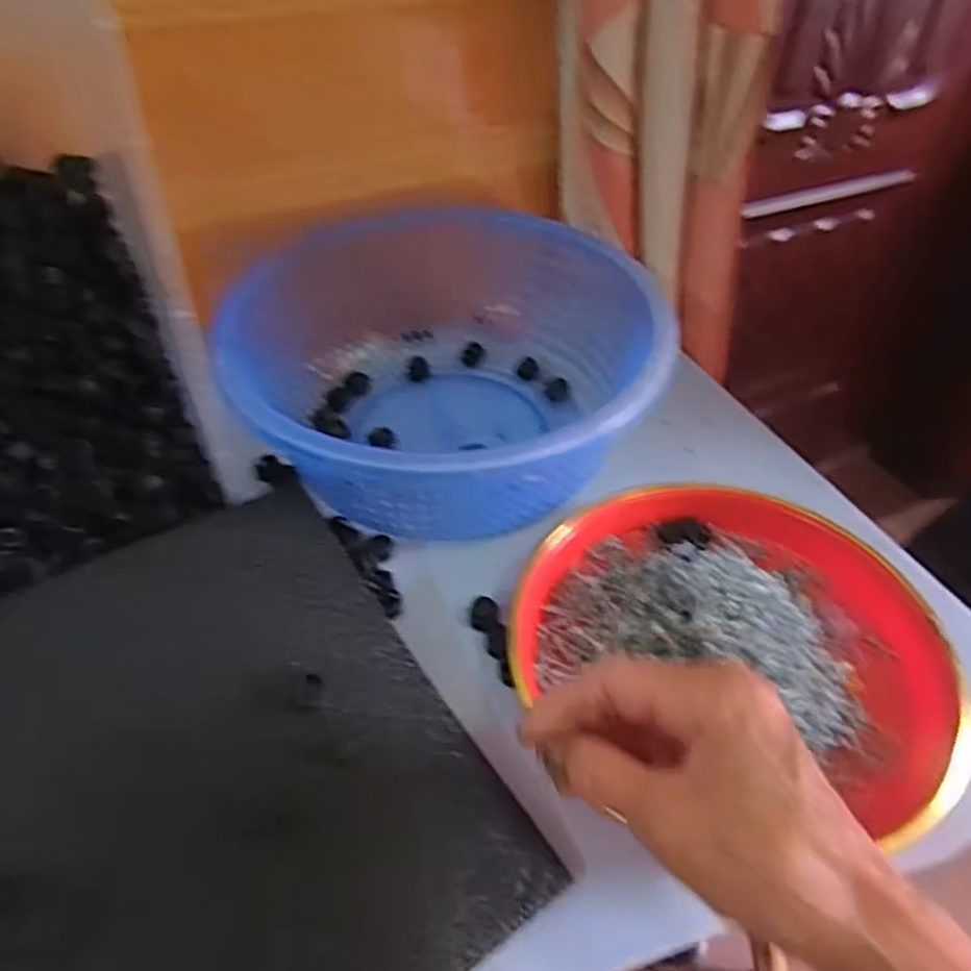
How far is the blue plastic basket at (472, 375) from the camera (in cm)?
51.2
